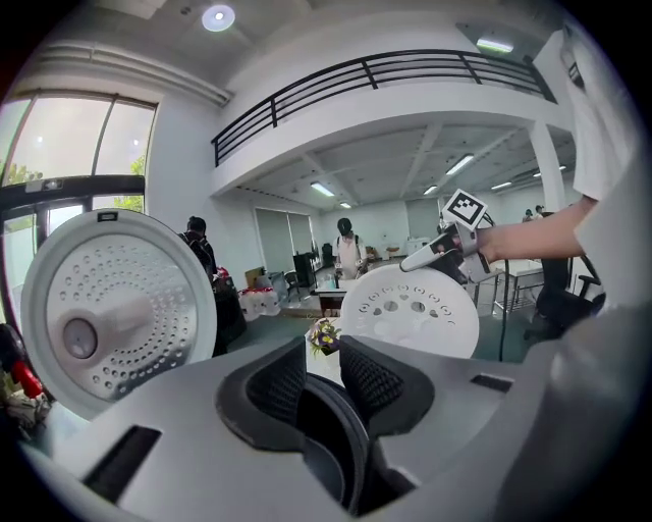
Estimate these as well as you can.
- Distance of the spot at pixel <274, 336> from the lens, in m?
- Relative to the camera, the spot at pixel <274, 336> sits at a depth of 1.889 metres.
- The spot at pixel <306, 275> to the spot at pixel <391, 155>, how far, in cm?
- Straight-line distance, the spot at pixel <306, 275> to the spot at pixel <391, 155>: 364.2 centimetres.
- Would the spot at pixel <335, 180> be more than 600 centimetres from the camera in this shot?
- No.
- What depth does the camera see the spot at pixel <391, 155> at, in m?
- The distance from the camera to the spot at pixel <391, 155> is 2.489 metres.
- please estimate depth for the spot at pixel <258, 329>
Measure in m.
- The z-distance from the camera to the spot at pixel <258, 329> is 2.092 metres.
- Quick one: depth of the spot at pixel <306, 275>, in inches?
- In this image, the depth of the spot at pixel <306, 275> is roughly 174.6 inches.
